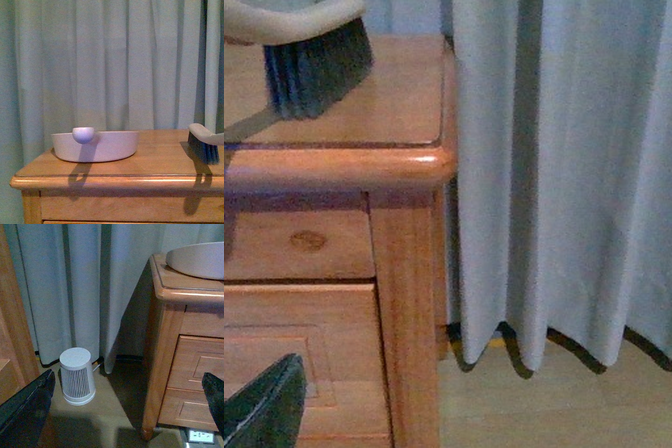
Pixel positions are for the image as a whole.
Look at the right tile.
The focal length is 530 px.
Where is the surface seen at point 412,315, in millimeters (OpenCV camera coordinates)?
(-26, 67, 377)

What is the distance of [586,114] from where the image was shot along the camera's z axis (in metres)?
0.687

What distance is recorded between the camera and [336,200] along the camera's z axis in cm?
33.0

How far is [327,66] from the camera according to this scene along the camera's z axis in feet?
1.315

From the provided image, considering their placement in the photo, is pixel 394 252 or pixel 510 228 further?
pixel 510 228

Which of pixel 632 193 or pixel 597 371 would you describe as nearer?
pixel 632 193

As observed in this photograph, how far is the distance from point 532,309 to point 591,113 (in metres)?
0.295

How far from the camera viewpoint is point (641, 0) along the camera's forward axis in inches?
24.02

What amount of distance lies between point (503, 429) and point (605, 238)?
0.343 metres

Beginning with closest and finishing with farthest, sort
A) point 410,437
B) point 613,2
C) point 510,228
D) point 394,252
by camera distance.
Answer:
point 394,252
point 410,437
point 613,2
point 510,228

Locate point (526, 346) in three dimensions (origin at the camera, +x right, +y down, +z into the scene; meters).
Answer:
(0.126, 0.196, 0.825)

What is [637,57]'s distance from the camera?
2.080 ft

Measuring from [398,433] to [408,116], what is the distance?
10.12 inches

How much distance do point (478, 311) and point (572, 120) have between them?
1.069 feet

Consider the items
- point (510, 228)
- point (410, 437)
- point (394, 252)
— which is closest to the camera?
point (394, 252)

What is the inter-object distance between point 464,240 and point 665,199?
295 millimetres

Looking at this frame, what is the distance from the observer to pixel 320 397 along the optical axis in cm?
40.8

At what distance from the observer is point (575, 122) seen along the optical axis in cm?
68.6

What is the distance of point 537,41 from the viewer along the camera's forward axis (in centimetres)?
62.5

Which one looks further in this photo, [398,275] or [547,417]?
[547,417]

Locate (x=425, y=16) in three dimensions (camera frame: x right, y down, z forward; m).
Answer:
(-0.027, -0.251, 0.652)

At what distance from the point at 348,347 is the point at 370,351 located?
17 millimetres

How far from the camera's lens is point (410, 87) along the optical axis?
439 mm
